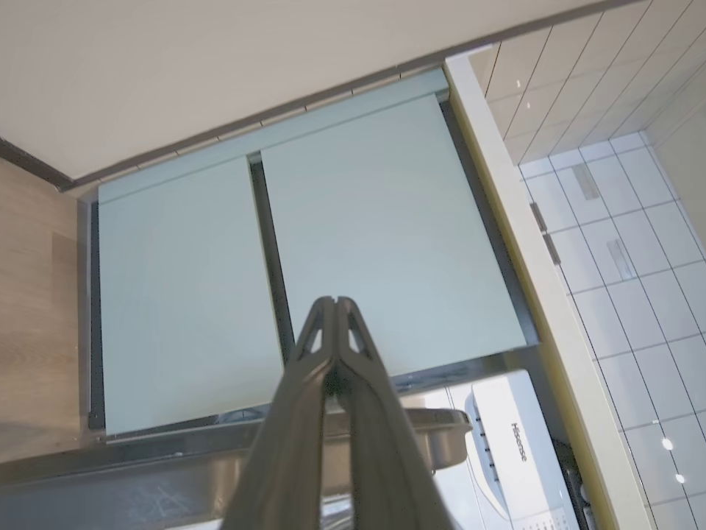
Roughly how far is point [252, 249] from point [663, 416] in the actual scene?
41.2 in
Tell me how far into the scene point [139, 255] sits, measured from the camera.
28.6 in
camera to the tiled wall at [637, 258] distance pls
38.4 in
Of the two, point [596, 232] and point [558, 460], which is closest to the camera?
point [558, 460]
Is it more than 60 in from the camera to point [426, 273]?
no
